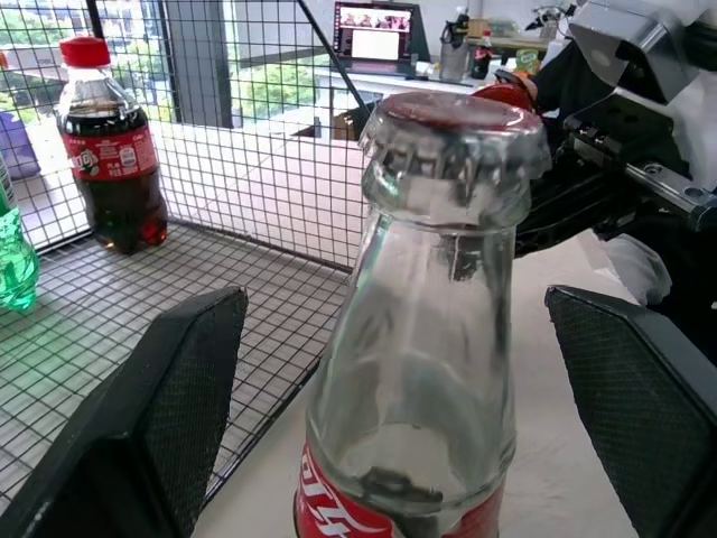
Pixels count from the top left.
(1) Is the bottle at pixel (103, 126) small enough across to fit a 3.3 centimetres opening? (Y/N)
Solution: N
